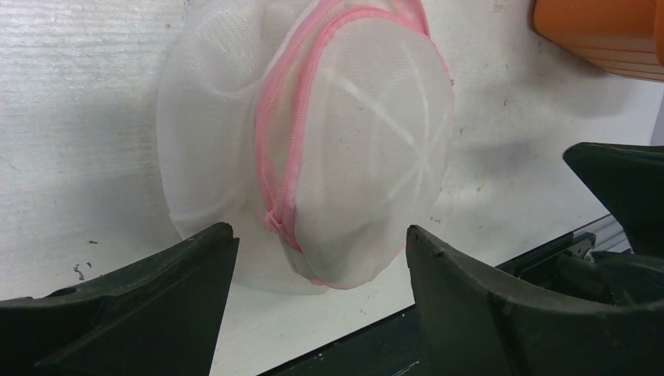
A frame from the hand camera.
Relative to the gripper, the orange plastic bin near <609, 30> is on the right.
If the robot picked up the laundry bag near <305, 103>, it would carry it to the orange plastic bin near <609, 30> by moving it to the right in the frame.
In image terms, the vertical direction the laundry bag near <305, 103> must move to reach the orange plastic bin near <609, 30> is up.
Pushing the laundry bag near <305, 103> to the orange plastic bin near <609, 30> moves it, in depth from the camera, farther
